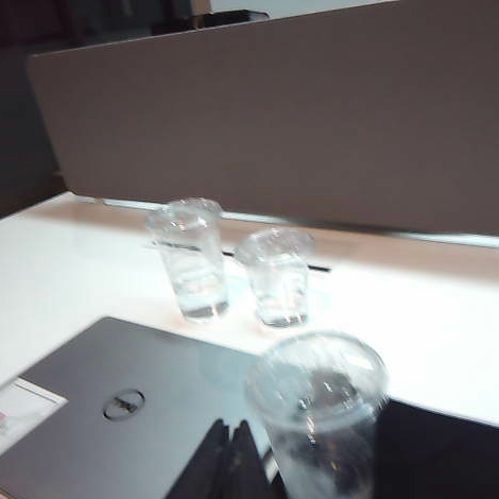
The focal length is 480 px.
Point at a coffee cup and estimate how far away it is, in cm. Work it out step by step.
Location: (319, 419)
Edge pixels: (258, 420), (375, 420)
Size in pixels = 375 - 258 = 117 px
Physical size ≈ 7.4 cm
Depth = focal length · physical size / size in pixels = 480 · 7.4 / 117 = 30.4 cm
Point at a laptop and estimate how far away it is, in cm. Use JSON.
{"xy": [134, 414], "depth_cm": 46.6}
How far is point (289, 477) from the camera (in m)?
0.328
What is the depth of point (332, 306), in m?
0.622
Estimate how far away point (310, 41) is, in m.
0.682
